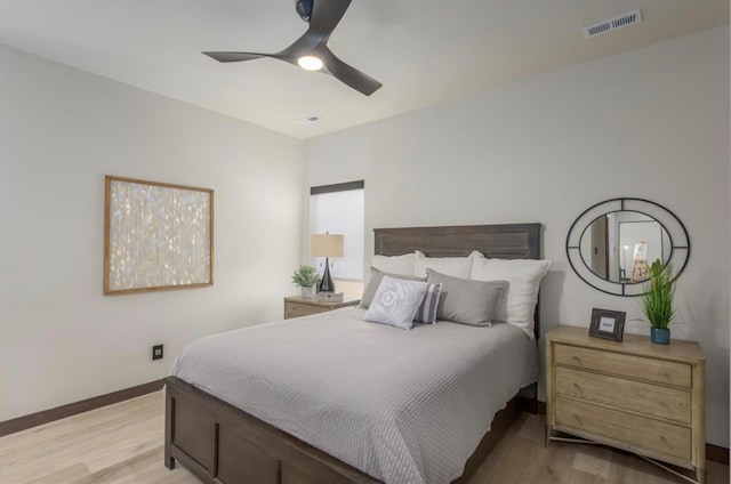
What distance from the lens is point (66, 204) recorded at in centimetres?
278

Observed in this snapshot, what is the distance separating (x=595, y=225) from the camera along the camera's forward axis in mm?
2672

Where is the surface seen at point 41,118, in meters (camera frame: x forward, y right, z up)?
(2.67, -2.33, 0.89)

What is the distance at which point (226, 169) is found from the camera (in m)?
3.84

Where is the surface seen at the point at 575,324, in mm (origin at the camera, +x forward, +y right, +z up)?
(2742, 1550, -612)

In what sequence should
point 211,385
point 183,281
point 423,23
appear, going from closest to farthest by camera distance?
point 211,385 → point 423,23 → point 183,281

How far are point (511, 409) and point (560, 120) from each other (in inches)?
84.3

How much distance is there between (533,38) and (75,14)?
9.13 ft

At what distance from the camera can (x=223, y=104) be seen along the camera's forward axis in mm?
3531

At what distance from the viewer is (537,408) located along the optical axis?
283cm

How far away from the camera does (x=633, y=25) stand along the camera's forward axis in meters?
2.25

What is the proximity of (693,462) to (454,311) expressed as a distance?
1.44 metres

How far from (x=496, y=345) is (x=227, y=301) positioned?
278 cm

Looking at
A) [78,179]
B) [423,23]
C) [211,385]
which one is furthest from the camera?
[78,179]

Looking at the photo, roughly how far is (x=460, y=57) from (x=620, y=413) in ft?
8.13

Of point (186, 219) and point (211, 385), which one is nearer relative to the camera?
point (211, 385)

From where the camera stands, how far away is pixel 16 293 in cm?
256

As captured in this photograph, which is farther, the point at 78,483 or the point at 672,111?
the point at 672,111

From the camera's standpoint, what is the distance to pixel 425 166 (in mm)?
3561

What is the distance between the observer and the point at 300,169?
15.2 feet

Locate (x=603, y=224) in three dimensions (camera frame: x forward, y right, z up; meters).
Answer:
(2.64, 1.70, 0.13)

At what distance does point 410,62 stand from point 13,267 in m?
3.12

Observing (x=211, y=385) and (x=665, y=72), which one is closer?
(x=211, y=385)
